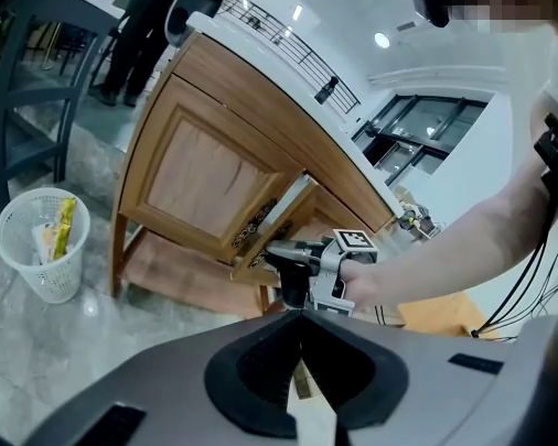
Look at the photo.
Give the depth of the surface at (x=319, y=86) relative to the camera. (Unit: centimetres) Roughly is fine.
448 cm.

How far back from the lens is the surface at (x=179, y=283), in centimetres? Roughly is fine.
53 cm.

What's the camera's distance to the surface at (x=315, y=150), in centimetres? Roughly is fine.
28 cm.

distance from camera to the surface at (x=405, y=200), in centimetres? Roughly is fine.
204 cm.

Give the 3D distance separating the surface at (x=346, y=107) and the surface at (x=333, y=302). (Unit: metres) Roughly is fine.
6.54 m.

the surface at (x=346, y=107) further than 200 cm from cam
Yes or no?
Yes.

